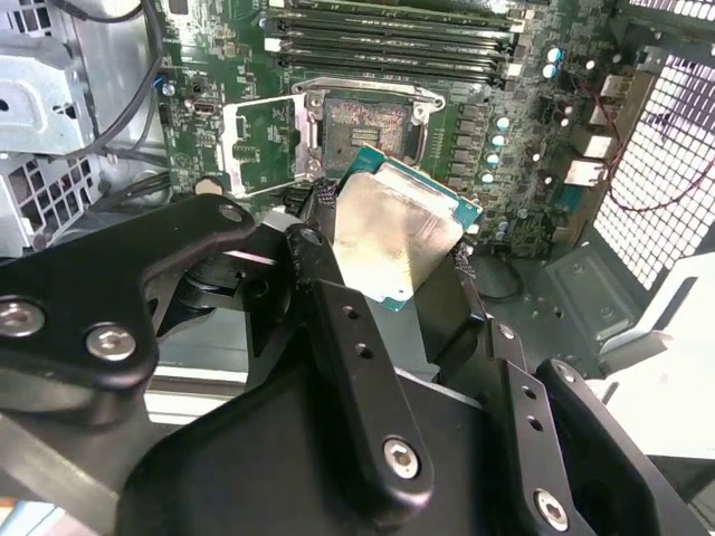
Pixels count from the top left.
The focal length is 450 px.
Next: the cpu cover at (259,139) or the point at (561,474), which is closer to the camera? The point at (561,474).
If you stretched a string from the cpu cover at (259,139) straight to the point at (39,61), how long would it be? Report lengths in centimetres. 13.4 centimeters.
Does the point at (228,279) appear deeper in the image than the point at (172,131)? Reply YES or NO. NO.
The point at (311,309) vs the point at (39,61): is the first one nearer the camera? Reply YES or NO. YES.
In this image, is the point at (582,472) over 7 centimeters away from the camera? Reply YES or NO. YES.
